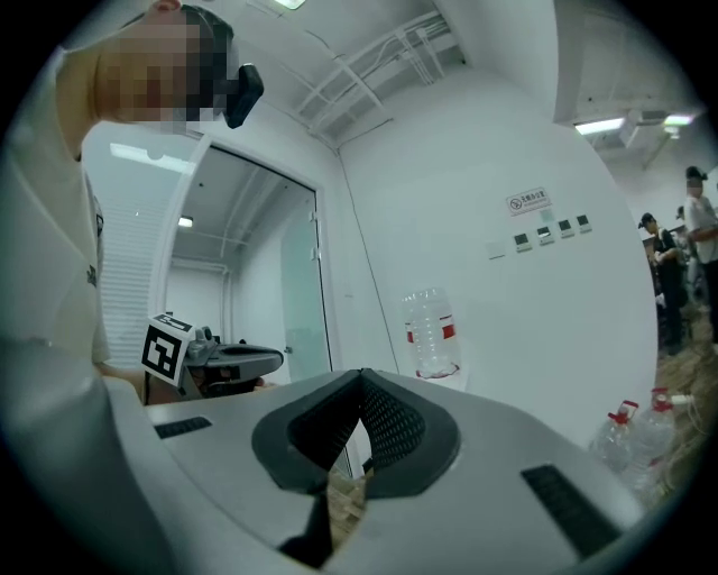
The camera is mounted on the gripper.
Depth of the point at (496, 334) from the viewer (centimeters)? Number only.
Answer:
75.9
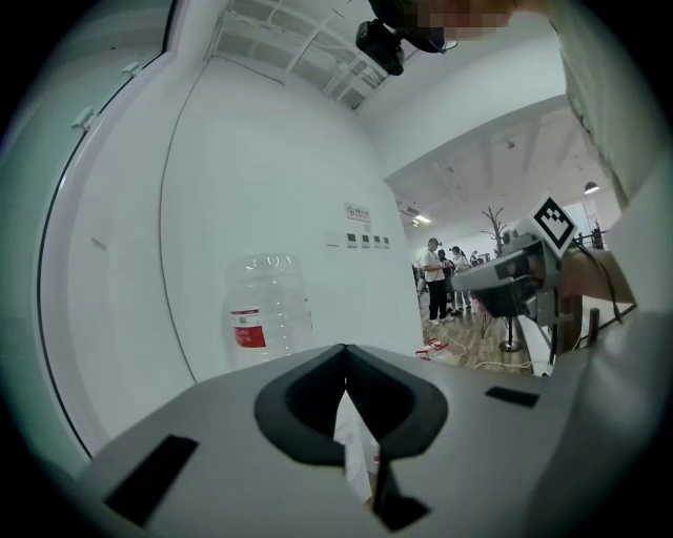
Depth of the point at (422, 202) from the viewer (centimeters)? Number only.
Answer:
513.6
